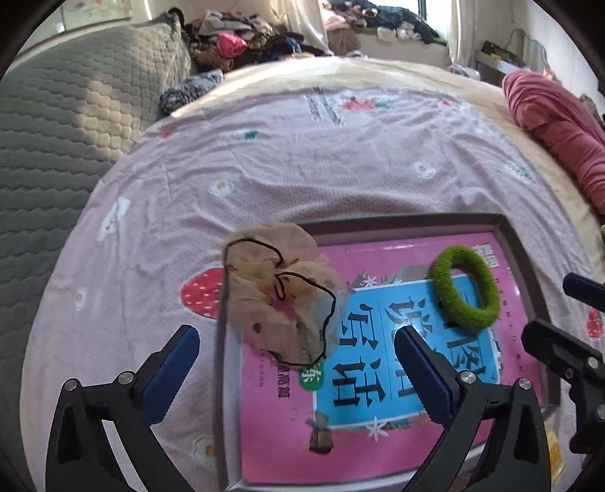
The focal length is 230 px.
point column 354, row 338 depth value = 17.7 centimetres
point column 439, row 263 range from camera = 18.3 centimetres
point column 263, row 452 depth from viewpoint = 13.3 centimetres
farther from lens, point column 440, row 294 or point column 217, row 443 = point column 440, row 294
